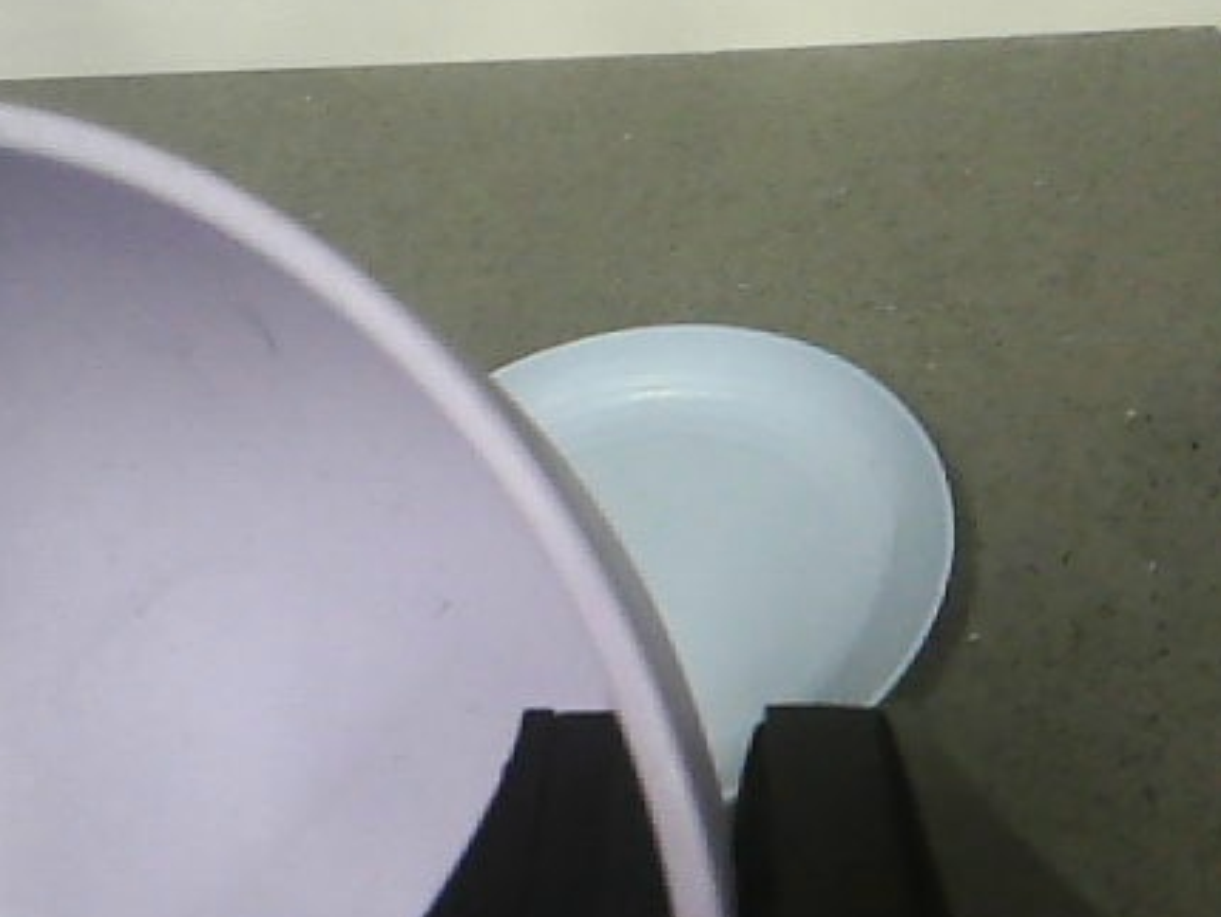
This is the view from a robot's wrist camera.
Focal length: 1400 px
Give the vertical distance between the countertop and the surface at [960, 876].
293 mm
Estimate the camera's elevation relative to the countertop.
377 mm
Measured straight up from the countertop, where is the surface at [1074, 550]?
0 mm
